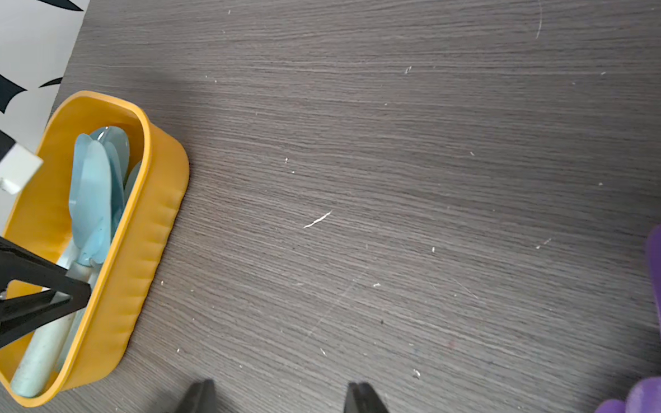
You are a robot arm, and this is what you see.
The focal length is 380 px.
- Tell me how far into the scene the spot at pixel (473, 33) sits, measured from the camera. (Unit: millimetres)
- 270 millimetres
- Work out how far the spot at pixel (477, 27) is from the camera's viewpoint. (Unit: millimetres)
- 270 millimetres
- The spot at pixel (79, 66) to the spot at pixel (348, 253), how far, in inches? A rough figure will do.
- 18 inches
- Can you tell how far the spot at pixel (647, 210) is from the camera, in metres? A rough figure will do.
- 0.22 metres
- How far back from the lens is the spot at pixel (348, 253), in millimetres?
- 270 millimetres
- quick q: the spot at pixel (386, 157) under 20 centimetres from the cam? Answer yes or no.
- no
